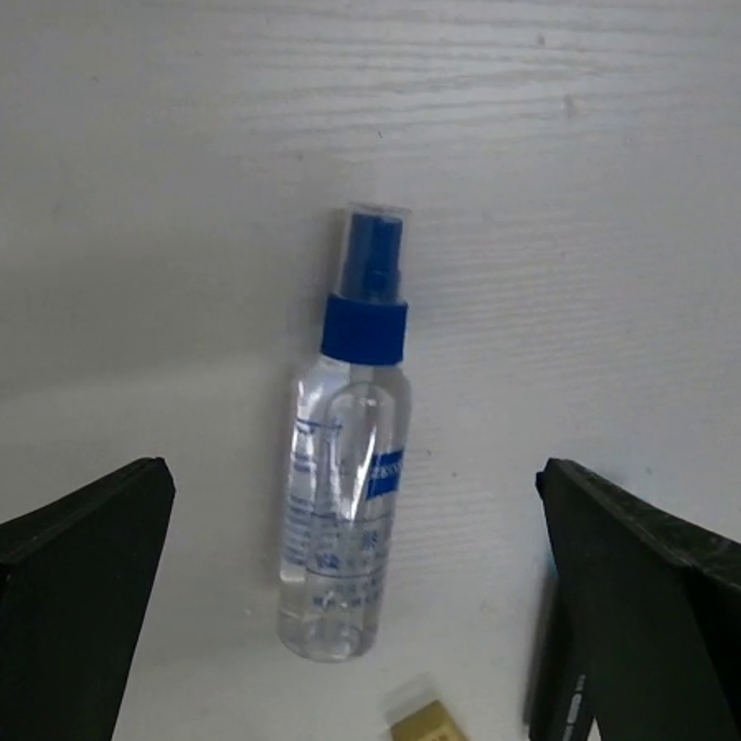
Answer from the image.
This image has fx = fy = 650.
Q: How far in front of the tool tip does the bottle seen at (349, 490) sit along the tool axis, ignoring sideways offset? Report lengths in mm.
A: 11
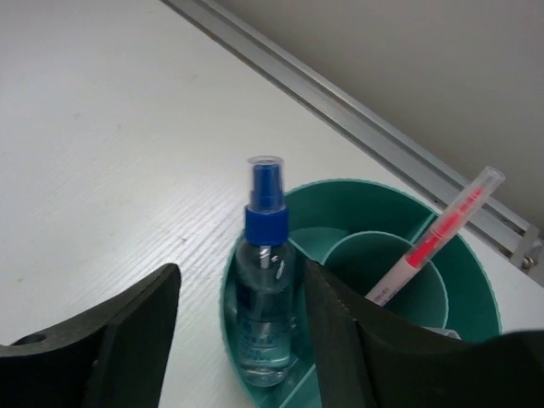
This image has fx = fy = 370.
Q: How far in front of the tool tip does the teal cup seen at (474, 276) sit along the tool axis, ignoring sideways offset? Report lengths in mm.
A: 20
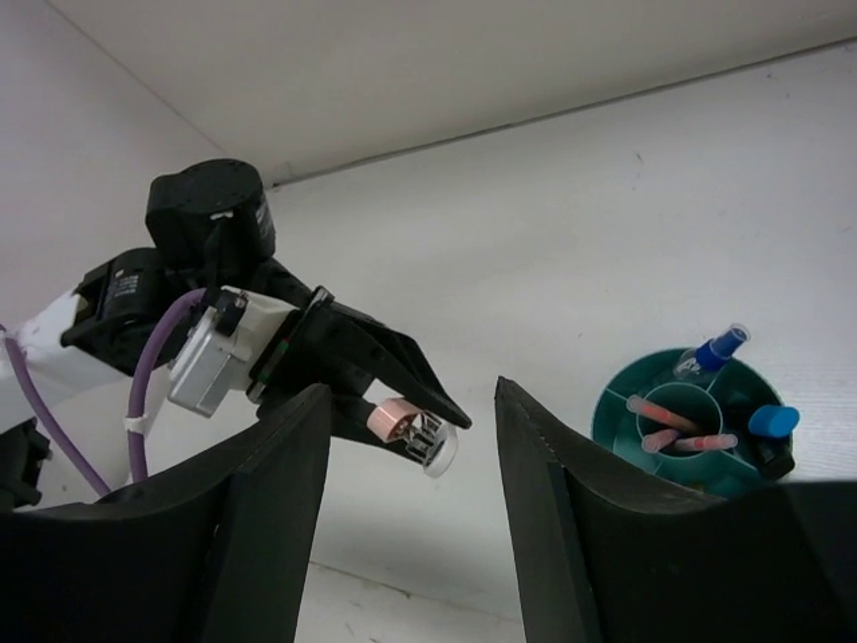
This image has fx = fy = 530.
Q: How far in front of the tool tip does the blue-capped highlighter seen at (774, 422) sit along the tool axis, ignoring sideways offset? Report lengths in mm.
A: 104
